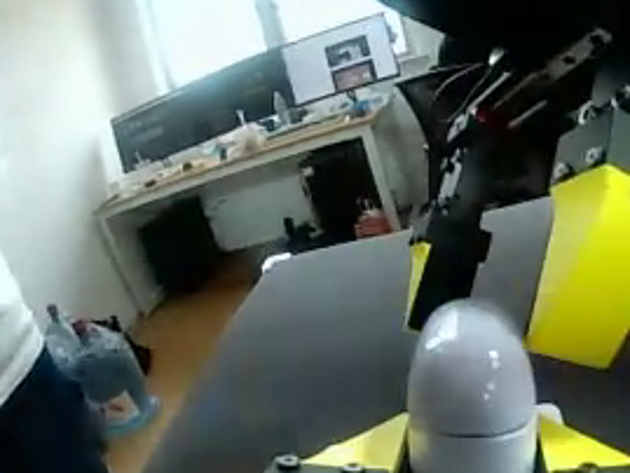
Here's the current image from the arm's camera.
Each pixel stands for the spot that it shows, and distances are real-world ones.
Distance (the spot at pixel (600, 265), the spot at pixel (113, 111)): 11.0 feet
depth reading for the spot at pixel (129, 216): 9.9 feet
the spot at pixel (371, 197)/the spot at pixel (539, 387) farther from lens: The spot at pixel (371, 197)
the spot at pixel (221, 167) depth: 7.6 feet
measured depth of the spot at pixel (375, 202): 7.7 feet
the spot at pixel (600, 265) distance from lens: 0.3 feet
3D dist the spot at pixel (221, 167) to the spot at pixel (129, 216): 3.4 feet
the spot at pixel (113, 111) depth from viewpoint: 9.8 feet
